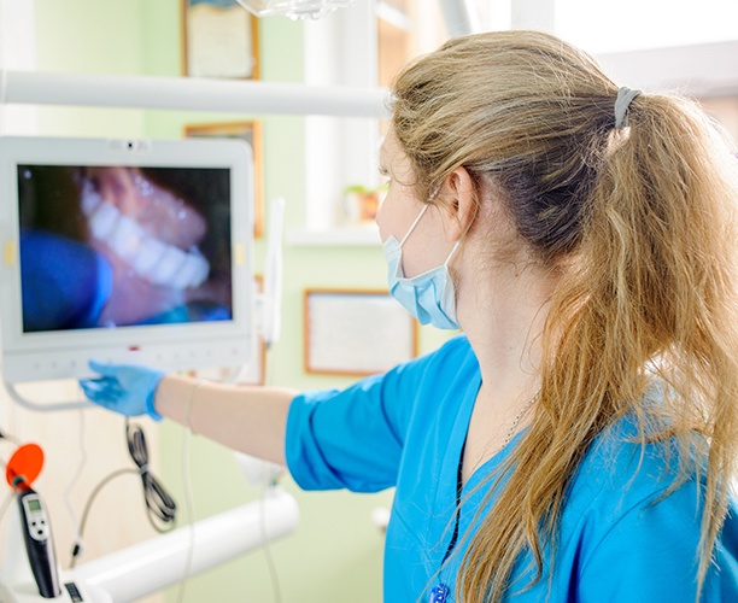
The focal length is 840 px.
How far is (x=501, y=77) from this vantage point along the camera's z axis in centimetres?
88

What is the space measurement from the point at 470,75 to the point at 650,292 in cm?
30

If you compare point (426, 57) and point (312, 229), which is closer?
point (426, 57)

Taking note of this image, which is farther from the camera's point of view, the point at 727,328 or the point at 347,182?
the point at 347,182

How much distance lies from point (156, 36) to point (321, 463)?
4.93ft

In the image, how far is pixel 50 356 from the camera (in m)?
1.30

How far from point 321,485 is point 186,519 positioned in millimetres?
1310

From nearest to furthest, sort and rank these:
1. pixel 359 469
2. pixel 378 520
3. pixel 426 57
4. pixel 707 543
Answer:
pixel 707 543 < pixel 426 57 < pixel 359 469 < pixel 378 520

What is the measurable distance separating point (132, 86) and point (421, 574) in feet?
2.54

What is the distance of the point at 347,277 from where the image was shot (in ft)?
7.05

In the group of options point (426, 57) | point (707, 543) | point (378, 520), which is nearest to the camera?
point (707, 543)

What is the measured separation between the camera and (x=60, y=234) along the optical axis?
1.29 m

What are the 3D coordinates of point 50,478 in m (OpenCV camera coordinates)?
(-0.74, 0.41, 1.96)

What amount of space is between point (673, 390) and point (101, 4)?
1859mm

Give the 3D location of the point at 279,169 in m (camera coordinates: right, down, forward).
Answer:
(-0.24, -0.35, 2.21)

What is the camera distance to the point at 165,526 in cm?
242

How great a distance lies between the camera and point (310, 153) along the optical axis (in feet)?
7.22

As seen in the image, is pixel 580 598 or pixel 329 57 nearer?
pixel 580 598

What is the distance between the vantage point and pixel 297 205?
86.4 inches

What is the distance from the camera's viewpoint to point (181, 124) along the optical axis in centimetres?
232

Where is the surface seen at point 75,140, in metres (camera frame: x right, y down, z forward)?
(-0.45, -0.25, 1.29)

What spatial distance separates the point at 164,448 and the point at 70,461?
42cm

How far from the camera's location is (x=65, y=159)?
1280 millimetres
